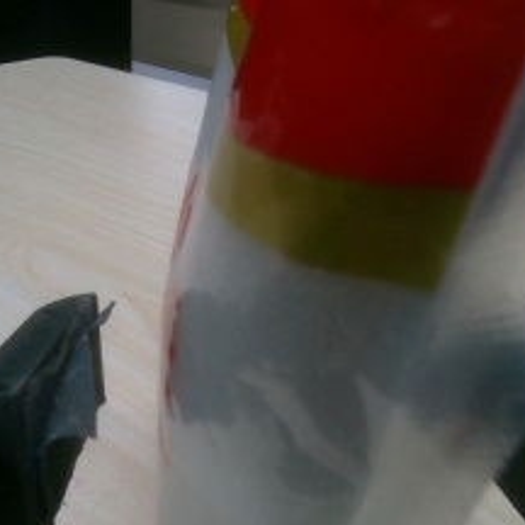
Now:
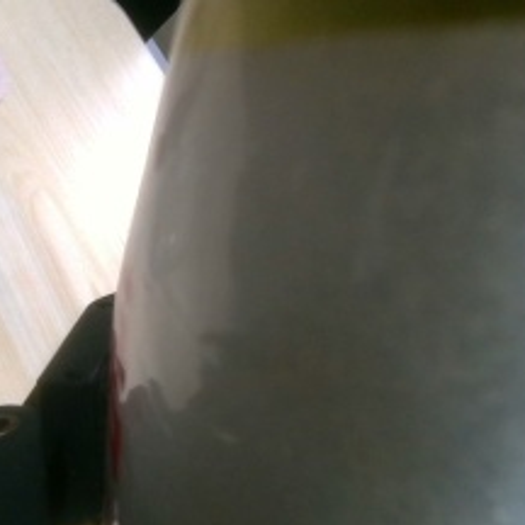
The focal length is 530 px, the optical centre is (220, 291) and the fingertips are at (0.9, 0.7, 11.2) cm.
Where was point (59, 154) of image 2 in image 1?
[45, 209]
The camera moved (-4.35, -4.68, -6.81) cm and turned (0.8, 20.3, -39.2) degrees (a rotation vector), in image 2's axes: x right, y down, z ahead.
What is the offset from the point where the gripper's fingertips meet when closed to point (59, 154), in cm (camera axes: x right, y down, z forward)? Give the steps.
Same point in image 1: (45, 209)
Lens distortion: small
Without the rotation = (45, 209) rotated by (-0.8, -20.3, 39.2) degrees = (-69, 26)
Shift in x = -69 − 59 = -128 px
Pixels from centre = -69 − 220 = -289 px
Depth = (focal length × move right − pixels from centre × move ahead) ÷ shift = (530 × (-4.35) − (-289) × (-6.81)) ÷ (-128) = (-2305.5 − 1968.09) ÷ (-128) = -4273.59 ÷ (-128) = 33.4 cm
Right of the camera = (x − centre x) × depth ÷ focal length = (59 − 220) × 33.4 ÷ 530 = -10.1 cm
Down from the camera = (y − centre y) × depth ÷ focal length = (154 − 291) × 33.4 ÷ 530 = -8.6 cm
From the fingertips = (right, down, depth) − fingertips = (-10.1, -8.6, 33.4) − (0.9, 0.7, 11.2) = (-11.0, -9.3, 22.2) cm
Would closing now pinch that exact spot? no
